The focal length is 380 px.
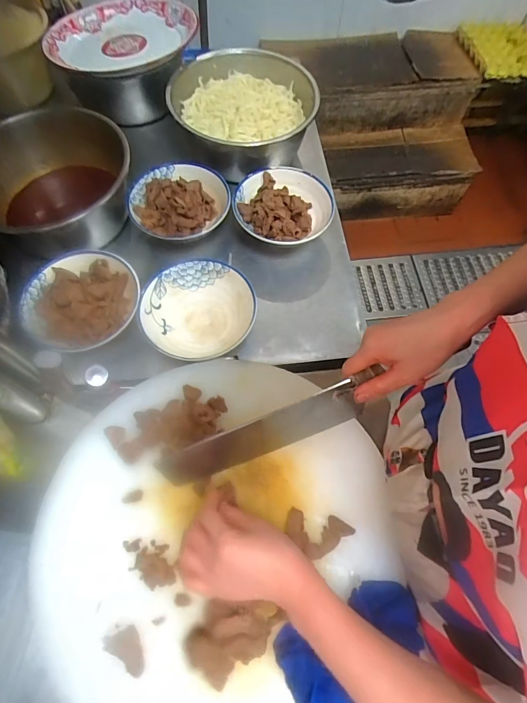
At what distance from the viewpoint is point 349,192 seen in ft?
5.380

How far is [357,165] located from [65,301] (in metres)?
1.468

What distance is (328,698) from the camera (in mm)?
340

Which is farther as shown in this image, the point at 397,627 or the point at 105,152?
the point at 105,152

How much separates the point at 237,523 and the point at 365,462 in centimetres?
17.4

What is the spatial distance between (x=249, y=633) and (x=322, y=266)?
530 millimetres

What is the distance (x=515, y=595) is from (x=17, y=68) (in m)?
1.128

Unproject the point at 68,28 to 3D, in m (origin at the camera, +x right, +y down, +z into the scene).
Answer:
(-0.421, -0.697, 0.819)

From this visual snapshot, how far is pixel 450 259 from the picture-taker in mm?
1707

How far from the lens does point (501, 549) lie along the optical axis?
0.232 meters

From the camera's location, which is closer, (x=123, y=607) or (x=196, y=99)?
(x=123, y=607)

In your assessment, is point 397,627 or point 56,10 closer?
point 397,627

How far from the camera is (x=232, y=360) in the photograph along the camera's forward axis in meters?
0.514

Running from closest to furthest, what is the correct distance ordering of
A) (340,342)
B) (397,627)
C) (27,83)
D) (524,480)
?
(524,480)
(397,627)
(340,342)
(27,83)

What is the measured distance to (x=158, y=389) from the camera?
49.5 centimetres

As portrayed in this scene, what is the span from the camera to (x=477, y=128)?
6.678ft

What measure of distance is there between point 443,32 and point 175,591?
2591mm

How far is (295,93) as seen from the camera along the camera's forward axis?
30.16 inches

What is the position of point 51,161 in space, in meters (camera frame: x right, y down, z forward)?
(-0.398, -0.357, 0.712)

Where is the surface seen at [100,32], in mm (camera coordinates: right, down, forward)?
(-359, -705, 839)

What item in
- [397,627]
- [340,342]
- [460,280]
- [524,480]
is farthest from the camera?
[460,280]

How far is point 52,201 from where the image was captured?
30.23 inches

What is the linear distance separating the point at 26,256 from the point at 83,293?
0.170 m
